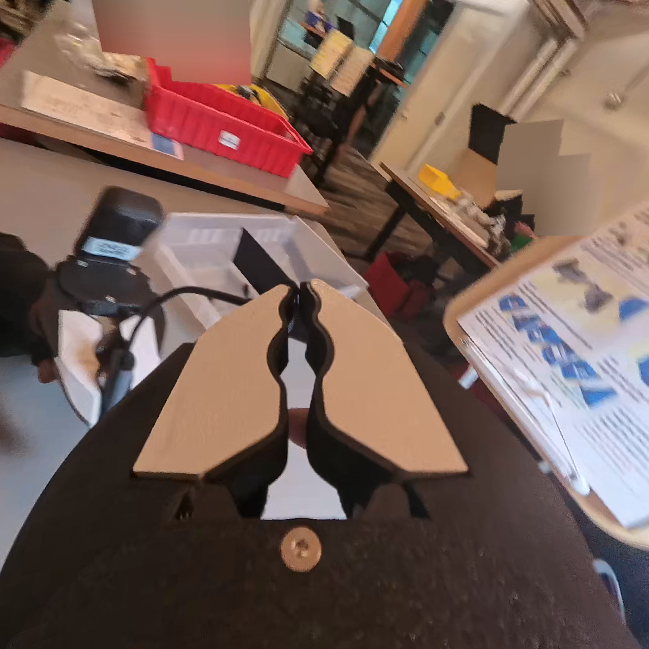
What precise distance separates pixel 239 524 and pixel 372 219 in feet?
13.02

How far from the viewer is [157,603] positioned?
1.75 inches

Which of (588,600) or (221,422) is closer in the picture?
(588,600)

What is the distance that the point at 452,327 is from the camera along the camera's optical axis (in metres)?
0.54

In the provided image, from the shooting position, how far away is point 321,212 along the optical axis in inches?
38.08

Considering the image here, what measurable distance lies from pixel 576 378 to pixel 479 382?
1.50 m

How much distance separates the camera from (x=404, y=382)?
85 millimetres

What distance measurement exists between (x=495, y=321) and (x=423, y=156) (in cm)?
525.5

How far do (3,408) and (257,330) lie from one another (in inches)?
13.99

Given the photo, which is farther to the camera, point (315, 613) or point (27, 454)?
point (27, 454)

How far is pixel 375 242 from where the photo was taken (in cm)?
277.7

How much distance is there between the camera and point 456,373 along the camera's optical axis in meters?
1.88

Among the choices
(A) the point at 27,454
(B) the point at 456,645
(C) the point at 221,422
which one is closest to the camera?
(B) the point at 456,645

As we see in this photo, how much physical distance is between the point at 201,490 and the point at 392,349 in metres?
0.06

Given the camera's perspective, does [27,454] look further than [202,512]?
Yes

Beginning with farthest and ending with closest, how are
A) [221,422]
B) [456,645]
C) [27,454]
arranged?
1. [27,454]
2. [221,422]
3. [456,645]

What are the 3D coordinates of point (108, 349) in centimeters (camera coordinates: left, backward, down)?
(18.7, -28.3, 2.0)

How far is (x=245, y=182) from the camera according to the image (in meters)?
0.81

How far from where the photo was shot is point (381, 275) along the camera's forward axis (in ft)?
7.71

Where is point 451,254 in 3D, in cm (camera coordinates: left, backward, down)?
(-69.4, -192.4, -39.4)

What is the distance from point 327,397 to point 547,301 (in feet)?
1.62

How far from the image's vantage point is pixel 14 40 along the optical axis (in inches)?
89.70

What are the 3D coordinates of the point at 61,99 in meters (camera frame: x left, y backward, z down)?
(0.543, -0.646, -0.465)
